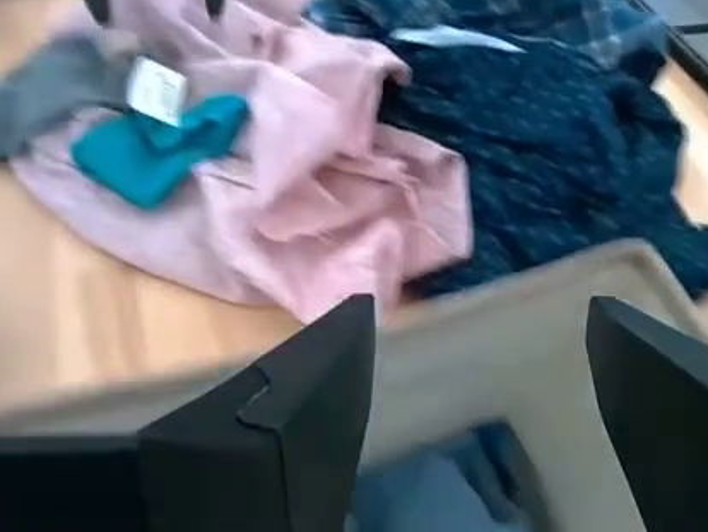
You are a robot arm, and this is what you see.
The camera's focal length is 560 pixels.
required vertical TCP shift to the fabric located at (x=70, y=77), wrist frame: up: 13 millimetres
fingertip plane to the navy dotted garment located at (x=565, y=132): 299 millimetres
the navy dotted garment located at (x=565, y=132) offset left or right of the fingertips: right: 81 millimetres
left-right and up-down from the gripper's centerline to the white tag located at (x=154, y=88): left: 214 millimetres, then up: 7 millimetres
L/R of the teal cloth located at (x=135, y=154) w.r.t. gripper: left
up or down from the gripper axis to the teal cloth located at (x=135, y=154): down
